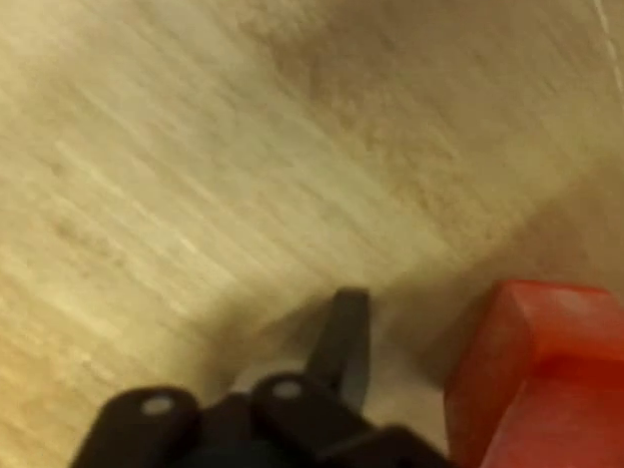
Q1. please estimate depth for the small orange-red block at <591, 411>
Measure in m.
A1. 0.122m

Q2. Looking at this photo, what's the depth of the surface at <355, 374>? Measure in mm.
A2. 137mm

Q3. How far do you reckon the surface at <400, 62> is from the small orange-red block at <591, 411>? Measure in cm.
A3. 7.3cm

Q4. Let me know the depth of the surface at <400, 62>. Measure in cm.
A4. 14.1cm

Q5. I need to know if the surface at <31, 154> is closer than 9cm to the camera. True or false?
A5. false

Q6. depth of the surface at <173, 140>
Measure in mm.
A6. 149mm

